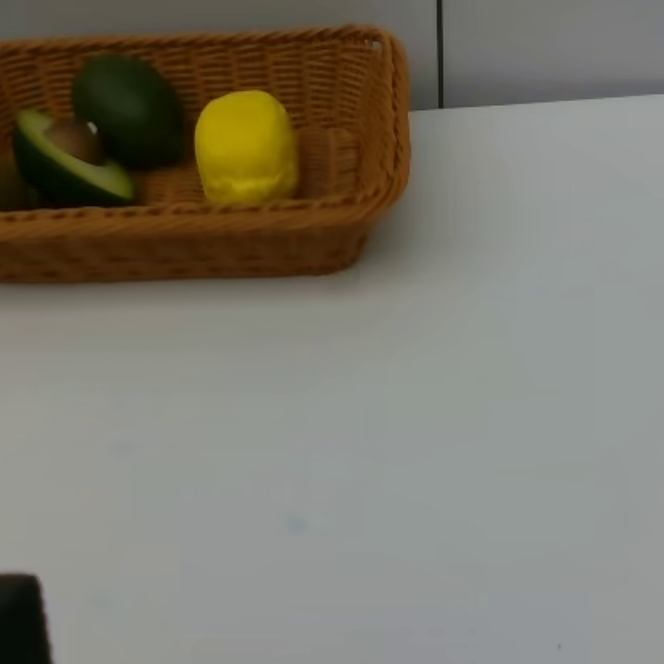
### Reading the objects left to right like words in a sentence, does the green fruit at (135, 109) come before or after the lemon?
before

### From the camera's view, which of the two is not the rightmost: the lemon or the green fruit at (135, 109)?
the green fruit

